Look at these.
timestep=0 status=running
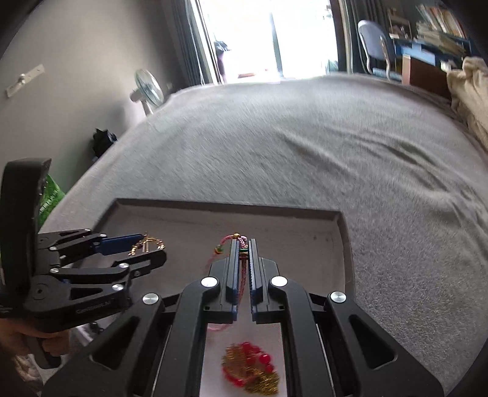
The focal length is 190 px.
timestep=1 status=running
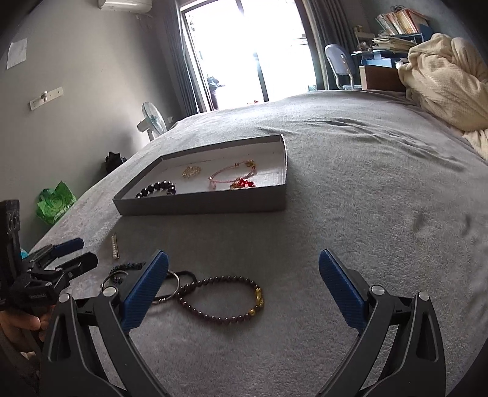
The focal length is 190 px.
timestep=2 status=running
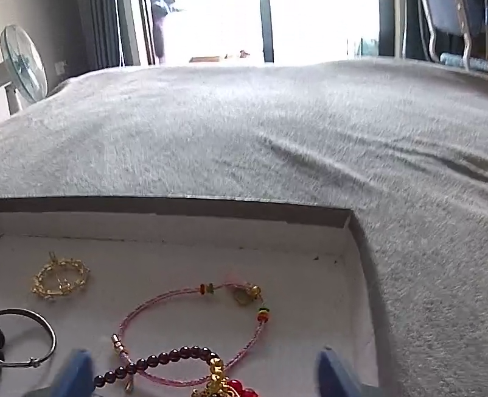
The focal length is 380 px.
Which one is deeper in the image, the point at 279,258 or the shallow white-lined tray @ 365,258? the point at 279,258
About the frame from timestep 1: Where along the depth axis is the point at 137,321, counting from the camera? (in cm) 6.2 cm
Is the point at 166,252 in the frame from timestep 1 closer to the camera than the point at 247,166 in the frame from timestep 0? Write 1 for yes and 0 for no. 1
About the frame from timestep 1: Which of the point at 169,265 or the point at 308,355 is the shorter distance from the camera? the point at 308,355
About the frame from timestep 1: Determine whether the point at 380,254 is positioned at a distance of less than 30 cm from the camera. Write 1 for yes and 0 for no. 1
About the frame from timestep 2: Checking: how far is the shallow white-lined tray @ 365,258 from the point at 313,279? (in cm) 3.9 cm
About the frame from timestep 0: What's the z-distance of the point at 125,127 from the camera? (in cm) 138.9 cm
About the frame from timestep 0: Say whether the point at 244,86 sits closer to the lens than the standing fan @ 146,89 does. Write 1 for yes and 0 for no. 1
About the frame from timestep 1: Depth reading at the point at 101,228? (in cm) 27.4 cm
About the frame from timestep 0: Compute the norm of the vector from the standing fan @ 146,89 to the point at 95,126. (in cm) 54.2 cm
